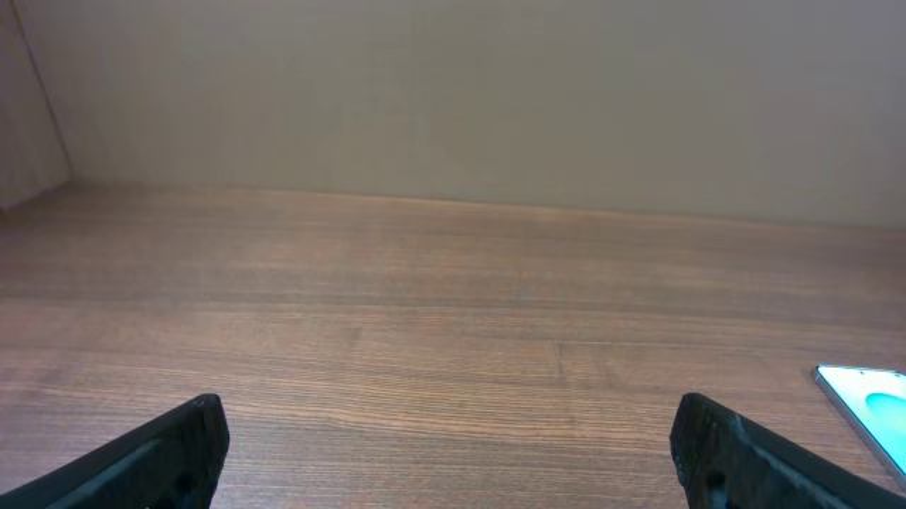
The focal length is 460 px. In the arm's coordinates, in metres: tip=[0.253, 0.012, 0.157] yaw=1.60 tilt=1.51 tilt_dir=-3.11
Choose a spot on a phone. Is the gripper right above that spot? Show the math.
Phone: pixel (864, 389)
Going straight down, the gripper lands: below the image
Error right in the image ≈ 0.318 m
Error up in the image ≈ 0.183 m
Image right, in the arm's axes = (cos(yaw), sin(yaw)) = (cos(1.60), sin(1.60)) = (-0.029, 1.000)
Image up, in the arm's axes = (-sin(yaw), cos(yaw)) = (-1.000, -0.029)
Move = error right × image right + error up × image up = 0.318 × (-0.029, 1.000) + 0.183 × (-1.000, -0.029) = (-0.192, 0.313) m
New position = tip + move = (0.253, 0.012) + (-0.192, 0.313) = (0.061, 0.325) m
Length of the move = √((-0.192)² + 0.313²) = 0.367 m
Lined up (within 0.02 m)? 0.367 ≥ 0.02, so no
